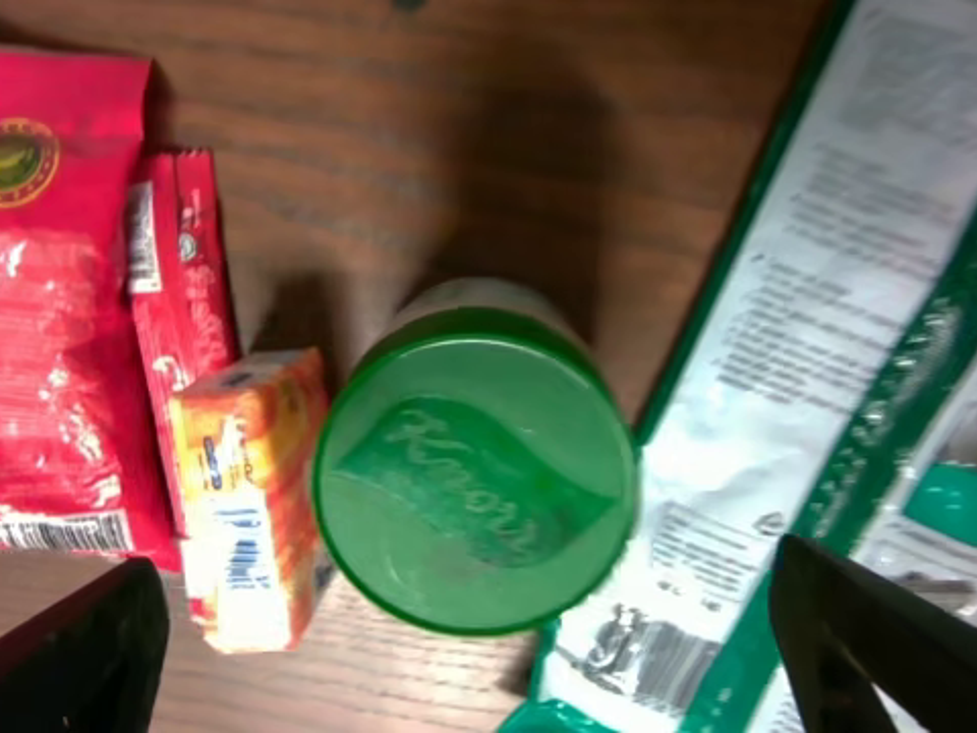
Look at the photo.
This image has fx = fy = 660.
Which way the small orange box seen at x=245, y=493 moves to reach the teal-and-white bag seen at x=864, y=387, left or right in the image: right.
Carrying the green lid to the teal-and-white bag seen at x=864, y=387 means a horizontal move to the right in the frame.
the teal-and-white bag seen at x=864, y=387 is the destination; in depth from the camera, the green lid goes farther
